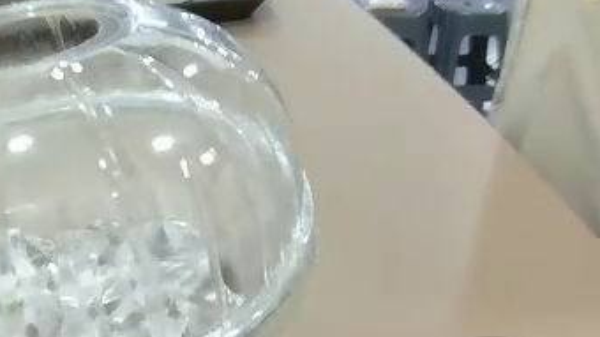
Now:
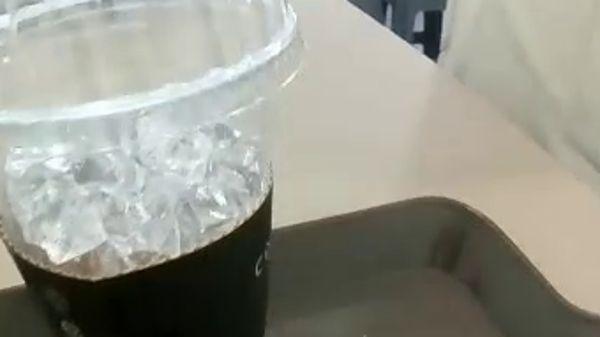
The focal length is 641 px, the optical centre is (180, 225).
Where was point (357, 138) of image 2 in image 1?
[409, 228]
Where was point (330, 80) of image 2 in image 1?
[382, 146]
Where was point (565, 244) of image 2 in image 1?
out of view
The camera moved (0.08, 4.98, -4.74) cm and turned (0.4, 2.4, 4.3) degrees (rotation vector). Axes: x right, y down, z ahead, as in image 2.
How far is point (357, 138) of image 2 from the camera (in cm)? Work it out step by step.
Match in image 1: (409, 228)
Lens distortion: too large to triangulate
Estimated depth ~ 39.0 cm
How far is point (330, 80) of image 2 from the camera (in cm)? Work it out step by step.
Match in image 1: (382, 146)
Lens distortion: too large to triangulate
Estimated depth ~ 46.1 cm
